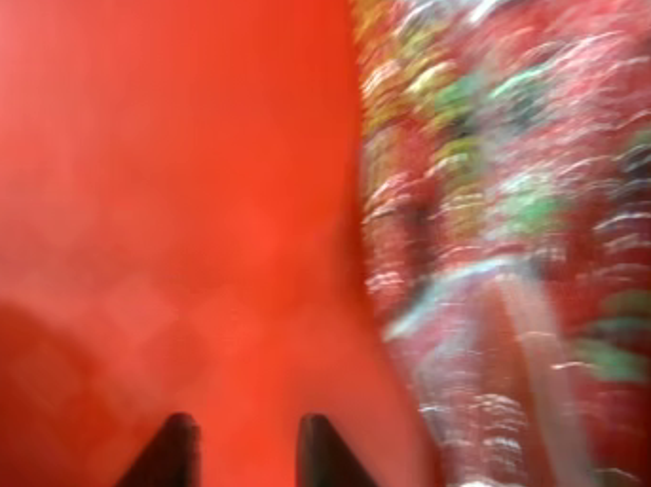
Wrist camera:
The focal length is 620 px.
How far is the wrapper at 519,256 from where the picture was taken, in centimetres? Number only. 12
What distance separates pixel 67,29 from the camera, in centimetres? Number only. 11
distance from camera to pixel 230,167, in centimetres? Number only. 12
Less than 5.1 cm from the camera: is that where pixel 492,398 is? No
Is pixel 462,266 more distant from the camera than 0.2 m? No
